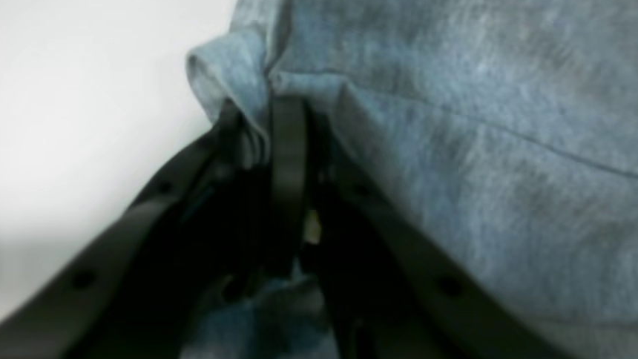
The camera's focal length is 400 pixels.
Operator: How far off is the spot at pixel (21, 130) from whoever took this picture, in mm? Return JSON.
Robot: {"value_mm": 112}
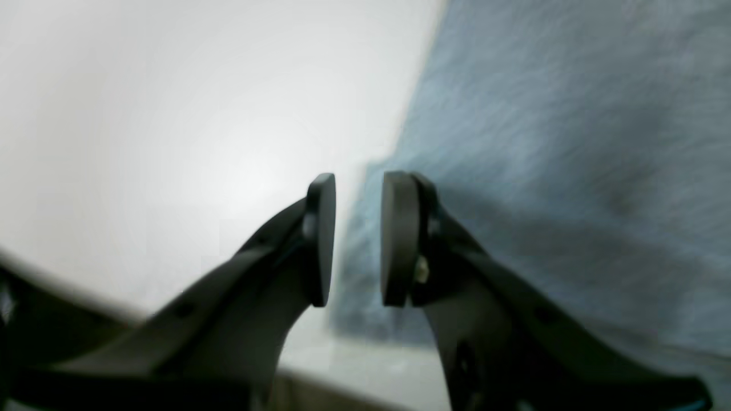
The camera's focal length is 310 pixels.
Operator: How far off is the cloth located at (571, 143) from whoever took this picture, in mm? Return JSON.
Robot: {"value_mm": 179}
